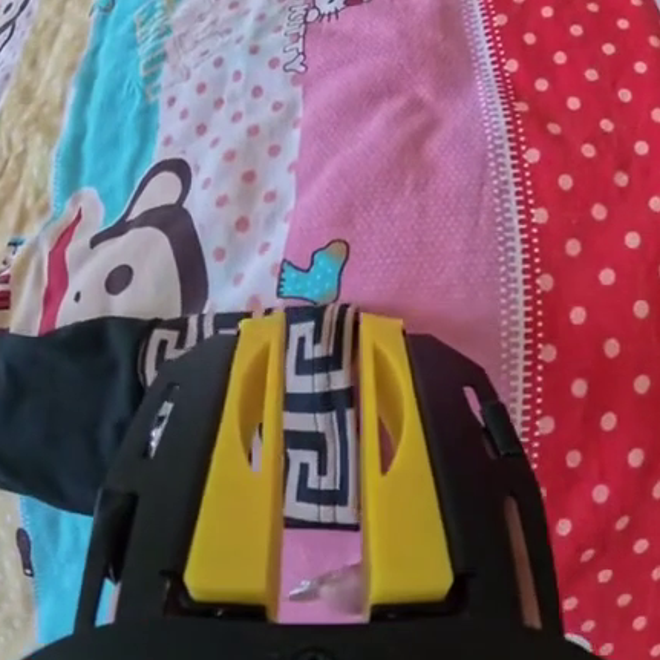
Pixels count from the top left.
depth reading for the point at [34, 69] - 294 millimeters
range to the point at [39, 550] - 229 millimeters
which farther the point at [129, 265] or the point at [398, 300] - the point at [129, 265]
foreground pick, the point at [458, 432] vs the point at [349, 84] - the point at [458, 432]
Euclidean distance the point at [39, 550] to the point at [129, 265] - 205 millimeters
